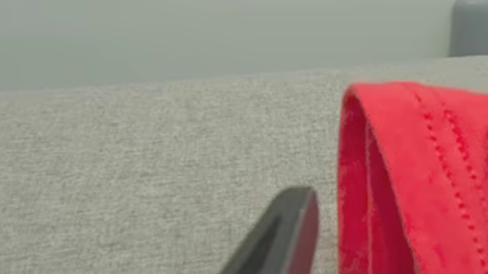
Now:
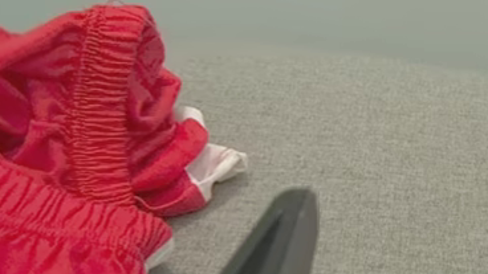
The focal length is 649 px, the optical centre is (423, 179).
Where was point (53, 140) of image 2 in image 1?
out of view
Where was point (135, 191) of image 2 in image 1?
out of view
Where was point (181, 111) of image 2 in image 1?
out of view
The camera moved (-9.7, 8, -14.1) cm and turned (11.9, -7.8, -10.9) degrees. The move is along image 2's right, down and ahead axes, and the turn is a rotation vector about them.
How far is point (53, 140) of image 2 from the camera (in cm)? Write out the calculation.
Same point in image 1: out of view, so can't triangulate
Depth by eye ~ 21.4 cm
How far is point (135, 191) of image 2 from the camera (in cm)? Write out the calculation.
Same point in image 1: out of view, so can't triangulate
Depth by eye ~ 24.2 cm
